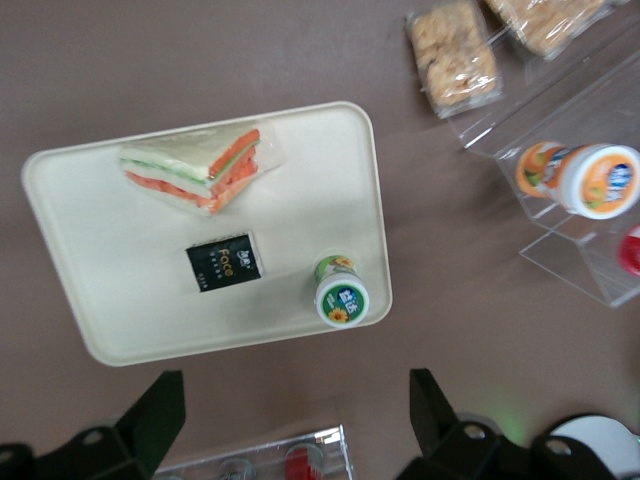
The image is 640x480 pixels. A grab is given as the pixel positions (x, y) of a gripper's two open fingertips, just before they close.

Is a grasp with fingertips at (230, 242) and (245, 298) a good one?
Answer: No

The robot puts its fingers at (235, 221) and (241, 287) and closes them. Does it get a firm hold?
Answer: Yes

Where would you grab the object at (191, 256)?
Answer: [[217, 227], [237, 286]]

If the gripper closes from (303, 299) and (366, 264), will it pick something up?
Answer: Yes

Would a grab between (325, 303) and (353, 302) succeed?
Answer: No

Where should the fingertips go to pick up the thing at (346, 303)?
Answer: [[306, 300], [374, 284]]

